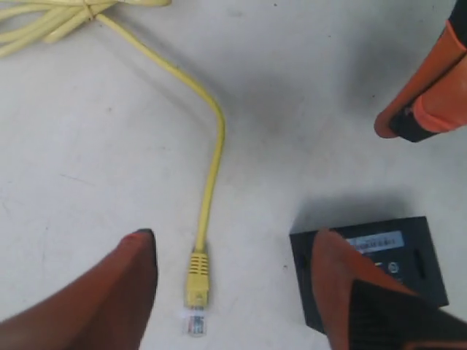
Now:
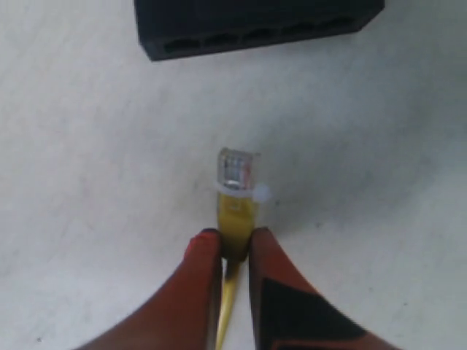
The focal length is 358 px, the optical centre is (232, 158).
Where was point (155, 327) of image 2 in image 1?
on the gripper
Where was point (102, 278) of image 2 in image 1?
out of view
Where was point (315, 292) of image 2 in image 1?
on the gripper
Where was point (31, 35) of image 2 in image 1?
[230, 304]
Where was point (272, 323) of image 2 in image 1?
on the gripper
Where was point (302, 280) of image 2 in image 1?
on the gripper
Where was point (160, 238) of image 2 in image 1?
out of view
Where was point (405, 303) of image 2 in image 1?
out of view
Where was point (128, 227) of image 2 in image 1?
out of view
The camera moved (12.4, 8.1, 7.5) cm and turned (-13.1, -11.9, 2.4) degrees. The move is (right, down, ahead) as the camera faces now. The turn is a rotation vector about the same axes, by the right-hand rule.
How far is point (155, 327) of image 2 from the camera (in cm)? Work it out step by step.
In image 1: it moves with the camera, so can't triangulate
Depth ~ 6.5 cm
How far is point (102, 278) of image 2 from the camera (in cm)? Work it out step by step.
In image 1: out of view, so can't triangulate
Depth ~ 14.0 cm
